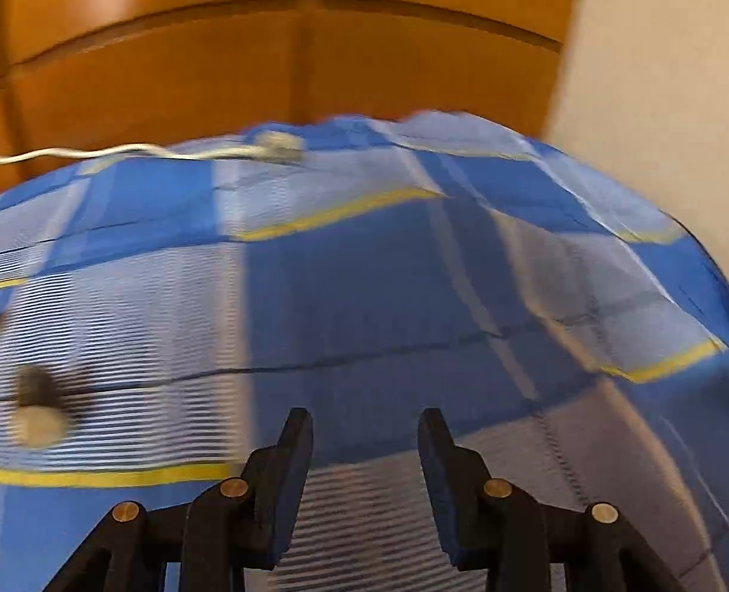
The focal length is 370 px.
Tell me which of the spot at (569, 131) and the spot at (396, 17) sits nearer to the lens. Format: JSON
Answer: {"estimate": "spot at (396, 17)"}
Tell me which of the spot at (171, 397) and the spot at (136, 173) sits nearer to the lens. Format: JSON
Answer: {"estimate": "spot at (171, 397)"}
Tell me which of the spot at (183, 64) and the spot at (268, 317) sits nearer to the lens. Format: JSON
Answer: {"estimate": "spot at (268, 317)"}
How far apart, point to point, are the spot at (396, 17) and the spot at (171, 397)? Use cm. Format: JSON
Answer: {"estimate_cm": 45.4}
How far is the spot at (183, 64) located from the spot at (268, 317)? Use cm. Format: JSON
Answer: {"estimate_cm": 34.6}
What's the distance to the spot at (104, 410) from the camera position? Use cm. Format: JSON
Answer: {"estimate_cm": 13.5}
